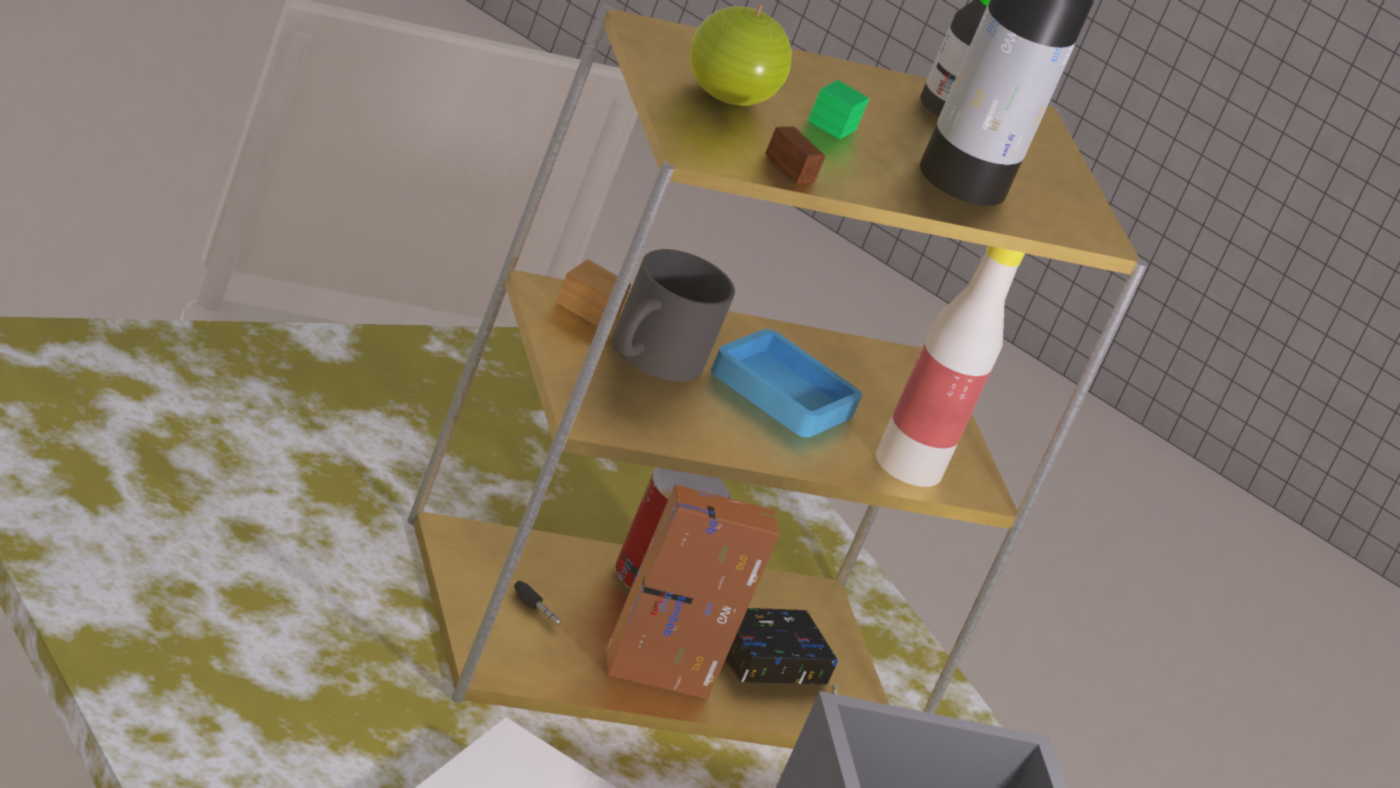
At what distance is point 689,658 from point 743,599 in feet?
0.248

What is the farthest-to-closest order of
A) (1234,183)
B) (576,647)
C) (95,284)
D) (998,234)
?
(1234,183) > (95,284) > (576,647) > (998,234)

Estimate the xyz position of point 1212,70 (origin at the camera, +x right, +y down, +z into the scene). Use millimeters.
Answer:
(754, -476, 5673)

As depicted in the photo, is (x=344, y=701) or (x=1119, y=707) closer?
(x=344, y=701)

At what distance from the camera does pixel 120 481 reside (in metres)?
3.334

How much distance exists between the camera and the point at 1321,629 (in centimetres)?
556.6

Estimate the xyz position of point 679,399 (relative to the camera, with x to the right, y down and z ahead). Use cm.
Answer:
(-1.7, 0.5, 322.2)

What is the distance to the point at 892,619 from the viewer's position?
3582 mm

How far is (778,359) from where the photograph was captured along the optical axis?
3330 mm

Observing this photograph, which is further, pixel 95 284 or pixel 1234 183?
pixel 1234 183

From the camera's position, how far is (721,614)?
3.295 metres

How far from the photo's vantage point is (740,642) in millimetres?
3389

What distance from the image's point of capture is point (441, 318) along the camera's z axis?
543.7 centimetres

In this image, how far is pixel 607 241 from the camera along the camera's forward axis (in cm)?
579.9

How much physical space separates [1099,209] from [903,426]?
243 millimetres

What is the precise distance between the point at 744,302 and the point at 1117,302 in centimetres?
265.8

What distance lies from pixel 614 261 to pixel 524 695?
2.541 meters
